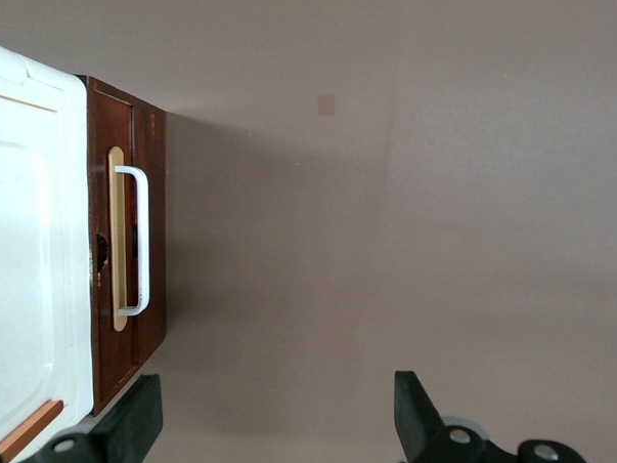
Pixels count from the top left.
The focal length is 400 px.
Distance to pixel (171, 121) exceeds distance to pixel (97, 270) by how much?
16.3 cm, approximately.

